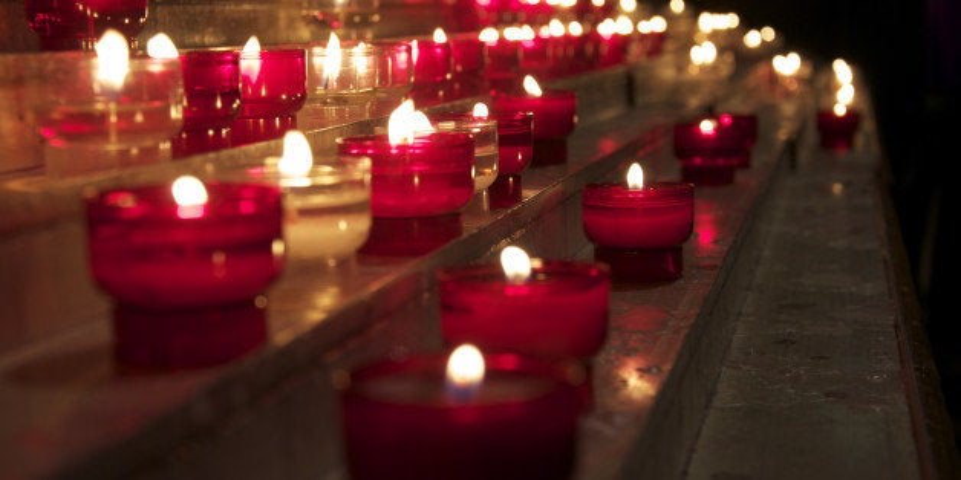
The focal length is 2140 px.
ok so the lit candle flame at column 112, row 60 or the glass votive cup at column 184, row 245, which is the big one
A. the lit candle flame
B. the glass votive cup
B
Width of the lit candle flame at column 112, row 60 please.
A. 0.9 inches
B. 0.5 inches
B
depth from camera for the lit candle flame at column 112, row 60
A. 15.3 inches
B. 63.1 inches
C. 31.1 inches
D. 128.1 inches
C
